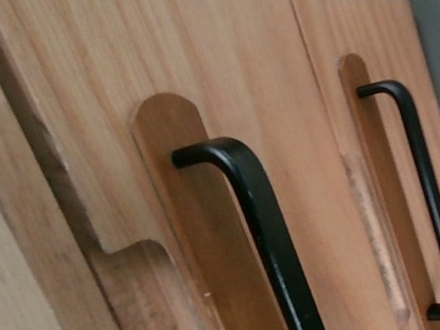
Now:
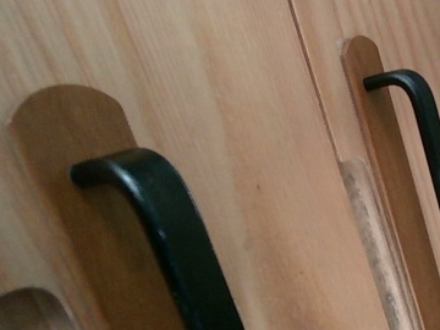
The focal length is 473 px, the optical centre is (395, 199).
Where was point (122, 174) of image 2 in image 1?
[218, 153]
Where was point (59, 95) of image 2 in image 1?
[159, 101]
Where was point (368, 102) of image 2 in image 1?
[360, 107]
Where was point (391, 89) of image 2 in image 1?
[378, 97]
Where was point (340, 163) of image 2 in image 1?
[341, 156]
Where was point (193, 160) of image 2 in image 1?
hidden
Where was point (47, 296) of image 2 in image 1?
[156, 248]
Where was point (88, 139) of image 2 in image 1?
[179, 133]
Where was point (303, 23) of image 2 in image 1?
[309, 44]
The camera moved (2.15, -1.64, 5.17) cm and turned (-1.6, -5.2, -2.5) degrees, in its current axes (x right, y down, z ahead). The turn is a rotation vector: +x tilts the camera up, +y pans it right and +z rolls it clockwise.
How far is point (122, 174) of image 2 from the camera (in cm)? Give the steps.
Match in image 1: (218, 153)
Lens distortion: small
Without the rotation = (218, 153) rotated by (1.6, 5.2, 2.5) degrees = (267, 135)
Shift in x = 267 - 122 = 145 px
Pixels from centre = 267 - 395 = -128 px
Depth = (focal length · move right - pixels from centre · move ahead) / shift = (473 · 2.15 - (-128) · 5.17) / 145 = (1016.95 - (-661.76)) / 145 = 1678.71 / 145 = 11.6 cm
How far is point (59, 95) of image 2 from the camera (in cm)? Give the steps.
Match in image 1: (159, 101)
Lens distortion: too large to triangulate
Estimated depth ≈ 12.5 cm
